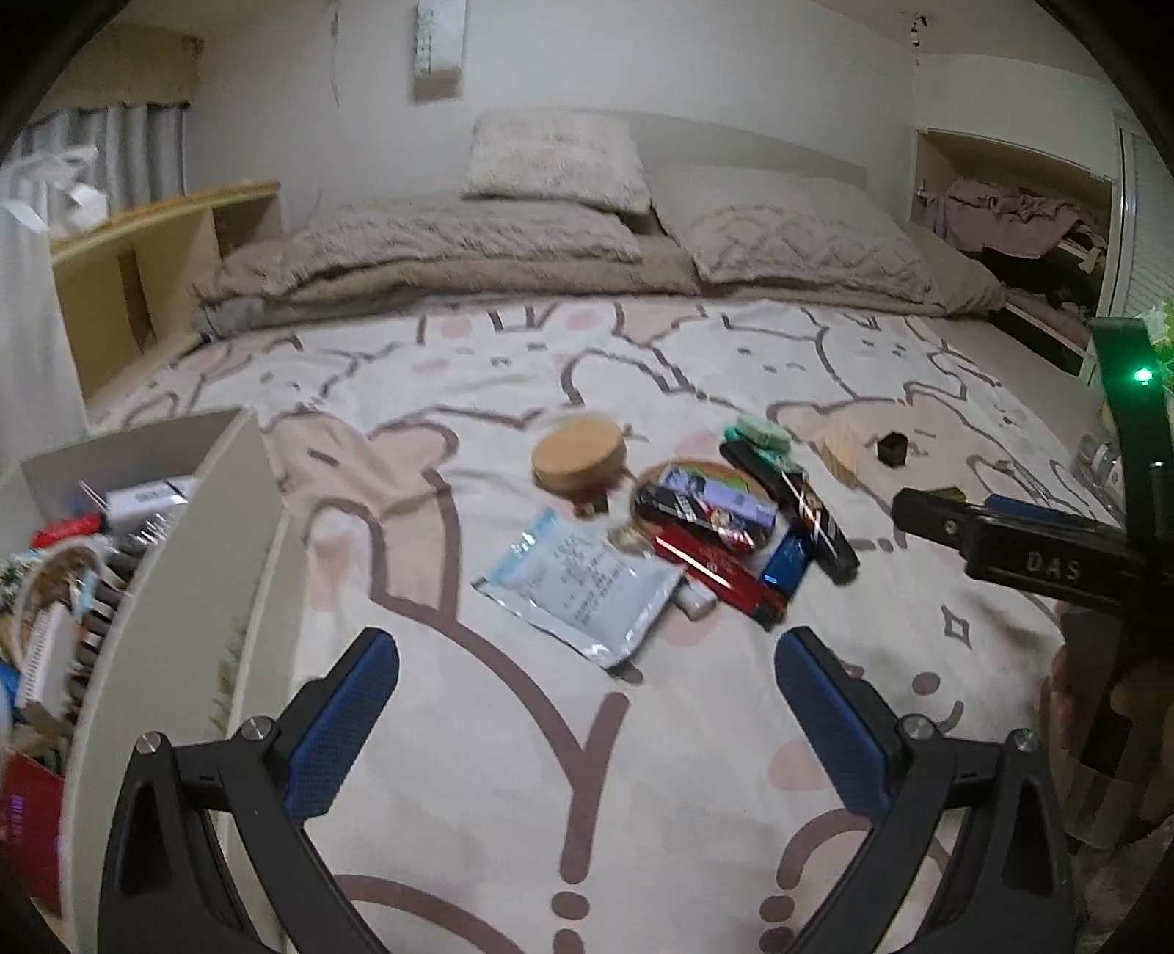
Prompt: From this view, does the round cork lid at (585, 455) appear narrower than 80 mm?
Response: Yep.

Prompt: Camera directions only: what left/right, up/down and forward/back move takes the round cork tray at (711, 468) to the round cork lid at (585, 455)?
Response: 90 mm left / 7 mm up / 15 mm back.

